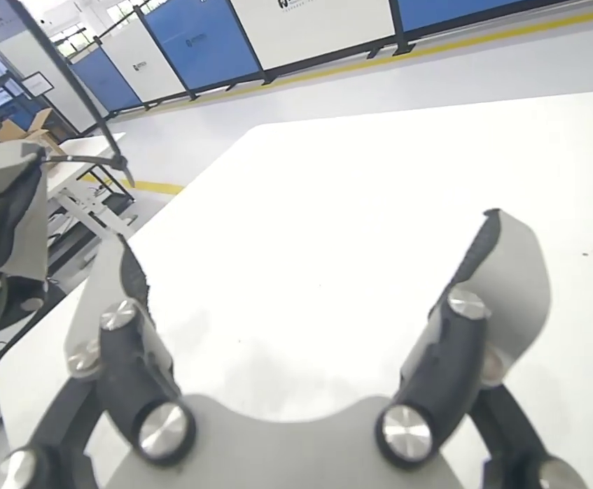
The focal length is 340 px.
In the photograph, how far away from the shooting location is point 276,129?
57.5cm

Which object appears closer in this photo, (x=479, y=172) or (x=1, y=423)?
(x=479, y=172)

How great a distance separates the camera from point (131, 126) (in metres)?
3.569

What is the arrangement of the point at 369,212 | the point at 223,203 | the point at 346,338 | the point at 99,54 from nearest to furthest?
the point at 346,338
the point at 369,212
the point at 223,203
the point at 99,54

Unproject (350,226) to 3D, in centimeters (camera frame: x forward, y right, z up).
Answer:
(33.5, 6.0, 2.1)

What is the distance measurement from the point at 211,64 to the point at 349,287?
3312mm

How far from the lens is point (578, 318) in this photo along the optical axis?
0.202m

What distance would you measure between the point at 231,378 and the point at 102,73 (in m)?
4.669

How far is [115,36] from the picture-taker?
3.132m

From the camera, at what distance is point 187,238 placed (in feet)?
1.489

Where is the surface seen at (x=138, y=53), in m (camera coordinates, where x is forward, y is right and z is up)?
(3.190, -1.673, 2.052)

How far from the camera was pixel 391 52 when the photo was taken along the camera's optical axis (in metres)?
2.103

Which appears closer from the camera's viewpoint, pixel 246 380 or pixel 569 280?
pixel 569 280

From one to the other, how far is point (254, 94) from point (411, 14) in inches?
51.62

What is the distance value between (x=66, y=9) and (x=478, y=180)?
6438 mm

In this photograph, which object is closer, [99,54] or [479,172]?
[479,172]

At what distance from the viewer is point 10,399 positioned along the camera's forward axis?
38.0 cm

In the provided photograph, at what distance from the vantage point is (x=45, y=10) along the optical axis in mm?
4283

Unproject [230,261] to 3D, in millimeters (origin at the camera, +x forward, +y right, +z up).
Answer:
(382, -75, -19)

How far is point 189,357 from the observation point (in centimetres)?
31.4

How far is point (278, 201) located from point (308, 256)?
0.114m

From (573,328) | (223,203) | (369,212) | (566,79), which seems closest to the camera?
(573,328)

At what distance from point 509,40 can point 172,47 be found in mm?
2877
